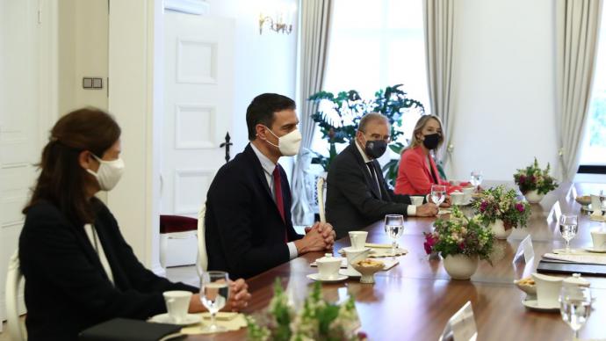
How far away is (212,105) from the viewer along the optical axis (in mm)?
7465

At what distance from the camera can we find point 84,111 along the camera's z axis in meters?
2.40

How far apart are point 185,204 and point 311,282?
4774mm

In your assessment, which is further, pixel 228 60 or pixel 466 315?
pixel 228 60

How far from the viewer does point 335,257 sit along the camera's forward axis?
313 cm

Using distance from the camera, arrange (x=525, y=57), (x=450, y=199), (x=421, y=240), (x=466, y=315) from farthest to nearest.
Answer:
(x=525, y=57) → (x=450, y=199) → (x=421, y=240) → (x=466, y=315)

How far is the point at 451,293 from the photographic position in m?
2.63

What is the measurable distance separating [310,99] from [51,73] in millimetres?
4330

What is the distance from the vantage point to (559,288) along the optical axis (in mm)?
2412

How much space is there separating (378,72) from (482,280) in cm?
696

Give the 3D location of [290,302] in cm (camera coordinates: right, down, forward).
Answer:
(-2, 22, 139)

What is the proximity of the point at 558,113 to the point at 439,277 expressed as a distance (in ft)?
20.6

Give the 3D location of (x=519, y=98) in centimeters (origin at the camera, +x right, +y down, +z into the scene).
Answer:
(228, -75, 888)

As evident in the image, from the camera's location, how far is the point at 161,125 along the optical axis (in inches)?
230

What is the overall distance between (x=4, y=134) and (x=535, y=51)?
18.8ft

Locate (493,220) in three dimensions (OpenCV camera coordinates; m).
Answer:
(0.84, 0.22, 3.71)

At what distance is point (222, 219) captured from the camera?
3270mm

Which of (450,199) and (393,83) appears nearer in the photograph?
(450,199)

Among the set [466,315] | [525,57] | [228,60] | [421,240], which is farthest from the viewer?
[525,57]

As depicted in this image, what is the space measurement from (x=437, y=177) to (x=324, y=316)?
4915 mm

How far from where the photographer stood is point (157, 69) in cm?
573

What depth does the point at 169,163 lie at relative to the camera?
734cm

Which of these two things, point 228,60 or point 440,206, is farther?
point 228,60
